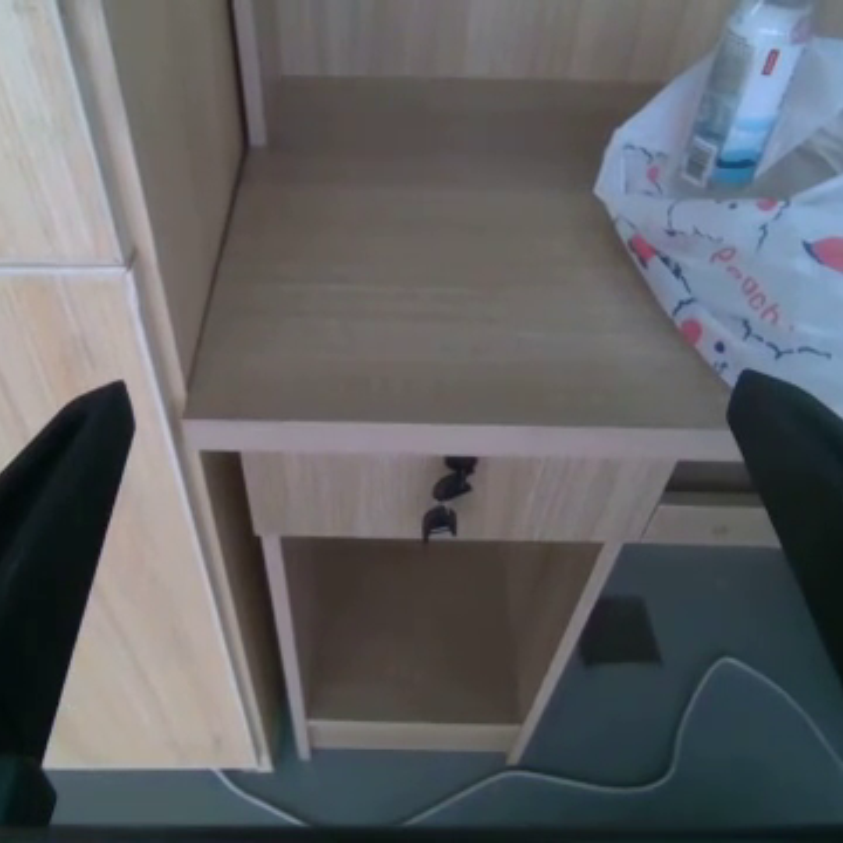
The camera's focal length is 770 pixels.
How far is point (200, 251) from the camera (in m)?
0.50
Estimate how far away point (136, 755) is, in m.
0.88
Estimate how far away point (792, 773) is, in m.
1.00
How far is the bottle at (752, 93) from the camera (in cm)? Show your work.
Real span ≈ 5.0 cm
Edge pixels: (709, 78), (781, 104)
Span in pixels = sqrt((781 - 709)^2 + (104 - 78)^2) = 77 px
Distance = focal length * real span / span in pixels = 770 * 5.0 / 77 = 50.0 cm
